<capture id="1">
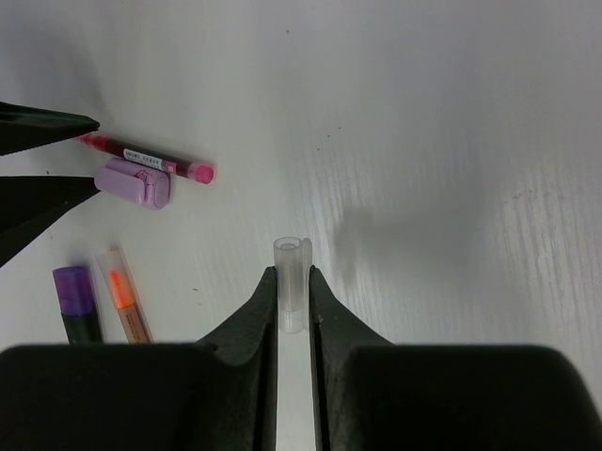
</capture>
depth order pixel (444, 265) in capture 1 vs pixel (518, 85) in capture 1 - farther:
pixel (444, 265) in capture 1
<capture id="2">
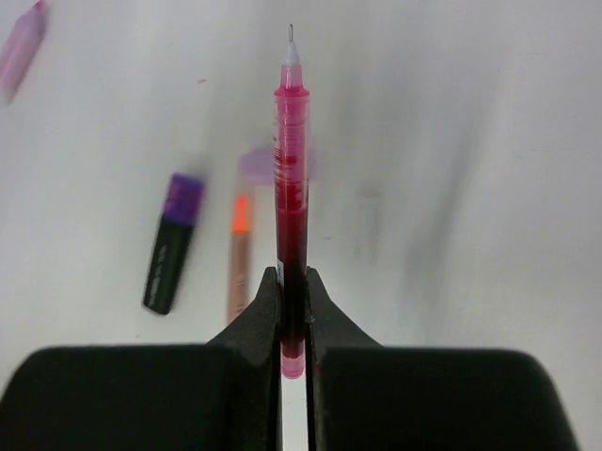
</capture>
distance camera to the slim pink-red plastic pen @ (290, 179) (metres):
0.105
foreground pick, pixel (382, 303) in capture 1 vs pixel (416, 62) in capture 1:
pixel (416, 62) in capture 1
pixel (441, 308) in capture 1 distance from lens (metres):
0.160
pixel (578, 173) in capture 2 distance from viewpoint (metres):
0.186
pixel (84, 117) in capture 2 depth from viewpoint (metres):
0.308
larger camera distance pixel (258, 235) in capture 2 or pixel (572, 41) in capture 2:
pixel (258, 235) in capture 2
